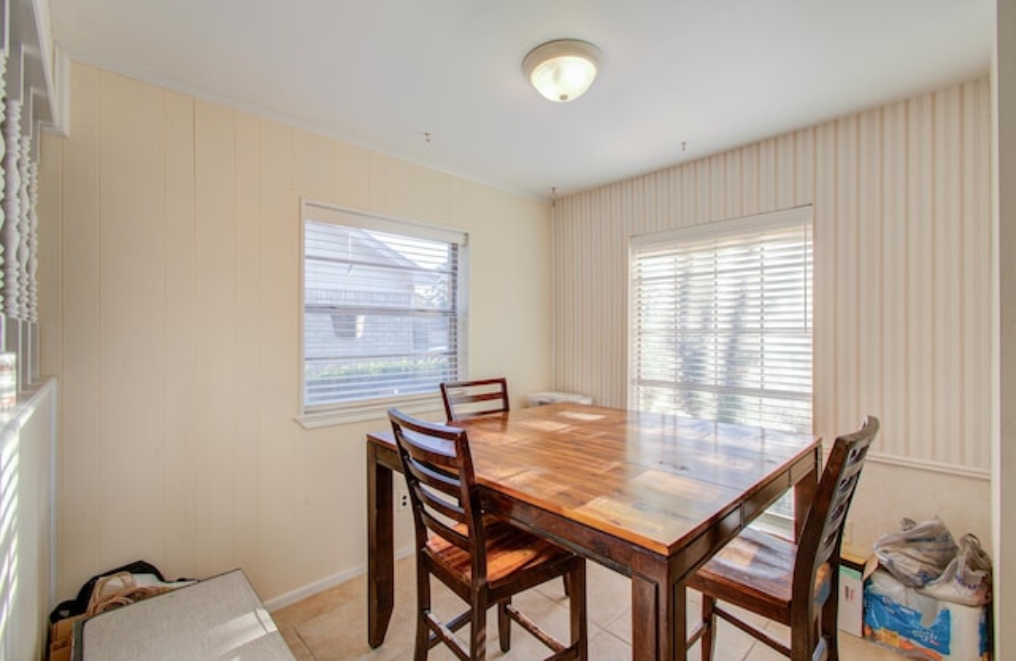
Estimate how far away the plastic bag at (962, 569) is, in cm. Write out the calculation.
Opposite edges: (966, 533), (966, 606)
Physical size ≈ 28.8 cm
Size in the image = 606 − 533 = 73 px
Focal length ≈ 450 px
Distance = focal length × physical size / size in the image = 450 × 28.8 / 73 = 177.5 cm
